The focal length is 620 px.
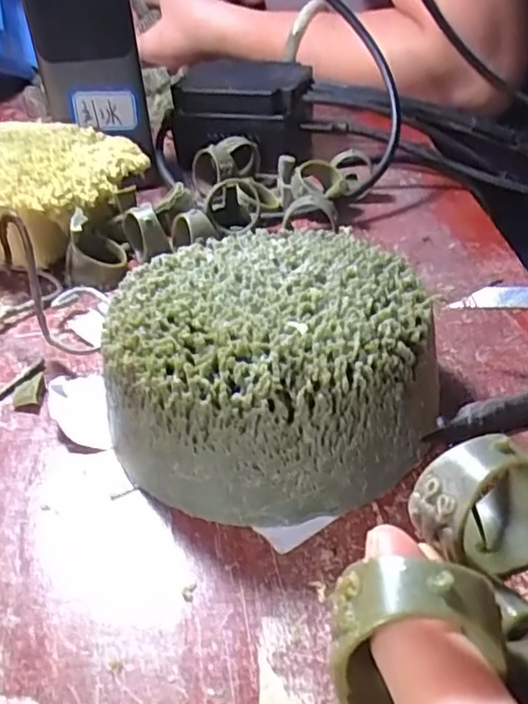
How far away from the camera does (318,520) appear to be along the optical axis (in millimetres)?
176

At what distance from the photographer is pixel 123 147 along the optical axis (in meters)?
0.336

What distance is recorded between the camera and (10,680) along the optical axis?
145 mm

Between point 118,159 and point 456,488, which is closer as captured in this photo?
point 456,488

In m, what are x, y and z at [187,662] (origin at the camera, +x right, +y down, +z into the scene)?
(-0.018, 0.073, 0.145)

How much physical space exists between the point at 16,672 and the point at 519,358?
190mm

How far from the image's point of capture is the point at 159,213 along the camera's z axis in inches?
12.49

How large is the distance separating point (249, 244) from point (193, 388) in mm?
78

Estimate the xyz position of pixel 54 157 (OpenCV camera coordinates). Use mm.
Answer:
(-104, -96, 312)

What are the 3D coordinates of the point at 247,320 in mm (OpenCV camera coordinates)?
(-5, -9, 178)

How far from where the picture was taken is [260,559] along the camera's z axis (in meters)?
0.167

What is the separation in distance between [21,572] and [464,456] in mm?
125

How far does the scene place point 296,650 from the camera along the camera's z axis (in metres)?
0.146

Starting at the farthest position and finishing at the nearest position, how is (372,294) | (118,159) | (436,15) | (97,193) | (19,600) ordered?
(436,15)
(118,159)
(97,193)
(372,294)
(19,600)

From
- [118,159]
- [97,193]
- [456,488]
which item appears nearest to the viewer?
[456,488]

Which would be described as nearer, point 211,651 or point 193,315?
point 211,651

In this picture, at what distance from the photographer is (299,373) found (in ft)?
0.530

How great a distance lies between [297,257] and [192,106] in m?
0.215

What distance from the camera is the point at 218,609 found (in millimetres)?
156

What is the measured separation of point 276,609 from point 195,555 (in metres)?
0.028

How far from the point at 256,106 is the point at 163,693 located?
0.324 meters

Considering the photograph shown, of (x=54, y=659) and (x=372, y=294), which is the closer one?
(x=54, y=659)

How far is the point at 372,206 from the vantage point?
1.145 ft
